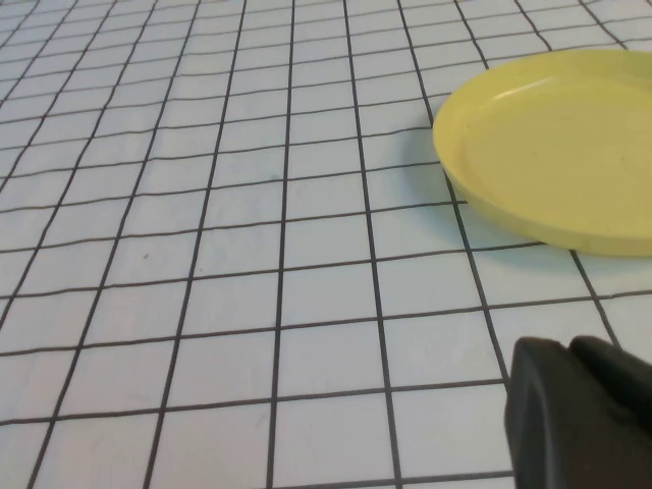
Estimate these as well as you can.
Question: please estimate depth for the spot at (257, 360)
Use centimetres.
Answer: 28.1 centimetres

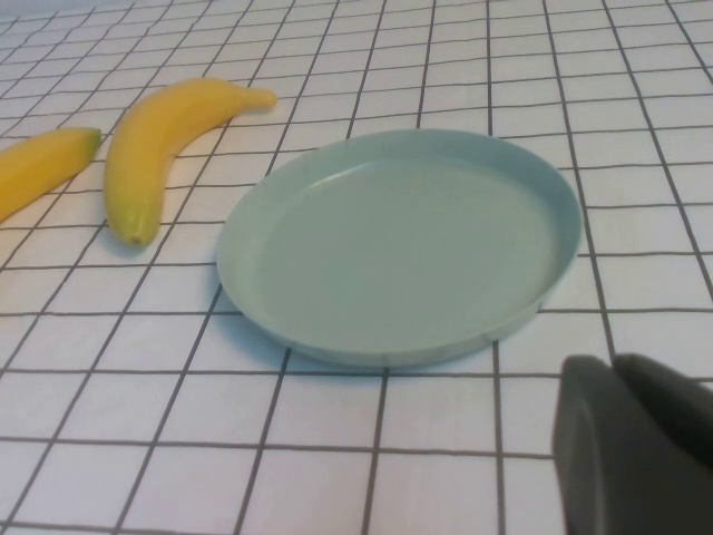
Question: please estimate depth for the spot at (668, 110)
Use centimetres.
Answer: 44.3 centimetres

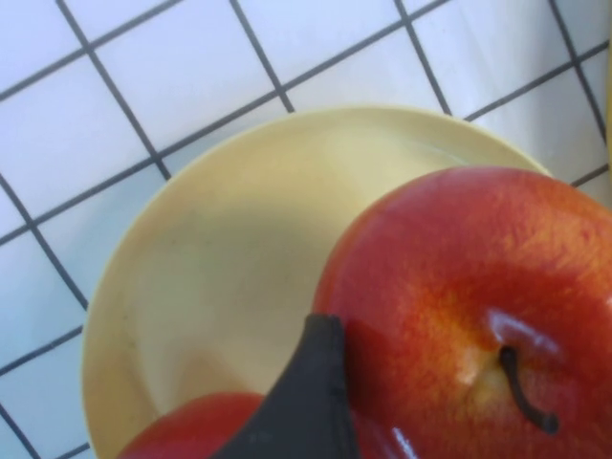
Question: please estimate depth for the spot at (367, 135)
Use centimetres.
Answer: 21.2 centimetres

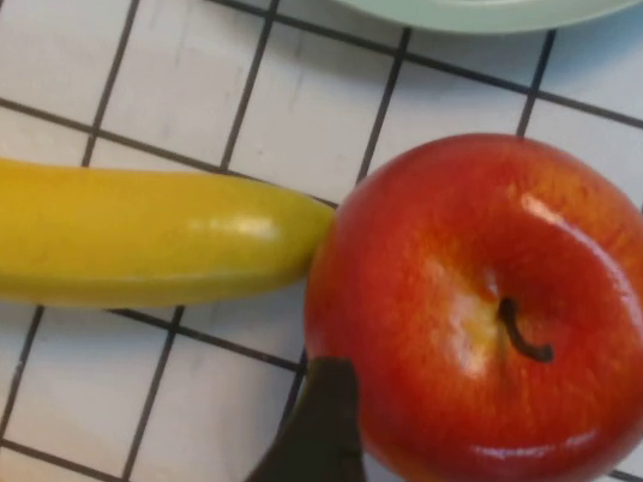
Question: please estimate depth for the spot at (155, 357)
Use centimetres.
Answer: 23.2 centimetres

